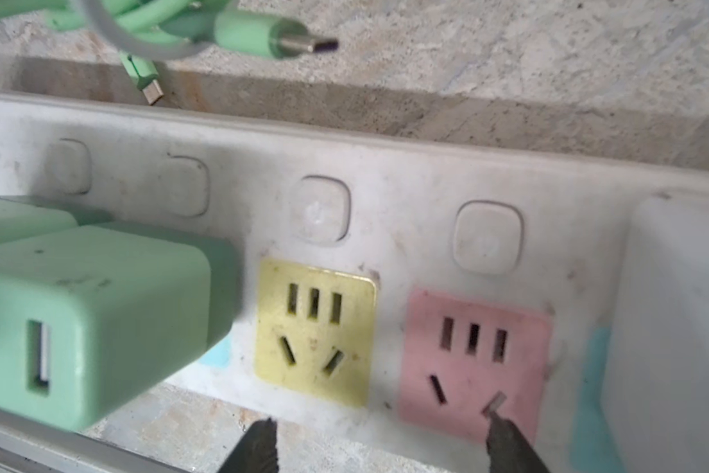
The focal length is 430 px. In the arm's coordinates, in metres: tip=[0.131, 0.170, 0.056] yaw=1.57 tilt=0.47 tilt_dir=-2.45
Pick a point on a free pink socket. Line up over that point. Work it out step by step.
Free pink socket: pixel (473, 364)
Spot straight below the gripper: (397, 399)
Offset right in the picture ≈ 0.019 m
Offset up in the picture ≈ 0.012 m
Picture right, in the arm's axes = (cos(yaw), sin(yaw)) = (cos(1.57), sin(1.57)) = (0.001, 1.000)
Picture up, in the arm's axes = (-sin(yaw), cos(yaw)) = (-1.000, 0.001)
Move = offset right × picture right + offset up × picture up = 0.019 × (0.001, 1.000) + 0.012 × (-1.000, 0.001) = (-0.012, 0.019) m
Target = tip + move = (0.131, 0.170) + (-0.012, 0.019) = (0.119, 0.189) m
Distance to move = √((-0.012)² + 0.019²) = 0.022 m
Already lined up (within 0.02 m)? 0.022 ≥ 0.02, so no
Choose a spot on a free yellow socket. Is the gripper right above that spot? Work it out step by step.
Free yellow socket: pixel (314, 342)
Spot straight below the gripper: (397, 399)
Offset right in the picture ≈ -0.023 m
Offset up in the picture ≈ 0.012 m
Picture right, in the arm's axes = (cos(yaw), sin(yaw)) = (cos(1.57), sin(1.57)) = (0.001, 1.000)
Picture up, in the arm's axes = (-sin(yaw), cos(yaw)) = (-1.000, 0.001)
Move = offset right × picture right + offset up × picture up = -0.023 × (0.001, 1.000) + 0.012 × (-1.000, 0.001) = (-0.012, -0.023) m
Target = tip + move = (0.131, 0.170) + (-0.012, -0.023) = (0.119, 0.147) m
Distance to move = √((-0.012)² + (-0.023)²) = 0.026 m
Lined up (within 0.02 m)? 0.026 ≥ 0.02, so no
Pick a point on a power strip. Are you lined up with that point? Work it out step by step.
Power strip: pixel (387, 184)
Spot straight below the gripper: (397, 399)
Offset right in the picture ≈ -0.002 m
Offset up in the picture ≈ 0.052 m
Picture right, in the arm's axes = (cos(yaw), sin(yaw)) = (cos(1.57), sin(1.57)) = (0.001, 1.000)
Picture up, in the arm's axes = (-sin(yaw), cos(yaw)) = (-1.000, 0.001)
Move = offset right × picture right + offset up × picture up = -0.002 × (0.001, 1.000) + 0.052 × (-1.000, 0.001) = (-0.052, -0.002) m
Target = tip + move = (0.131, 0.170) + (-0.052, -0.002) = (0.079, 0.168) m
Distance to move = √((-0.052)² + (-0.002)²) = 0.052 m
Lined up (within 0.02 m)? 0.052 ≥ 0.02, so no
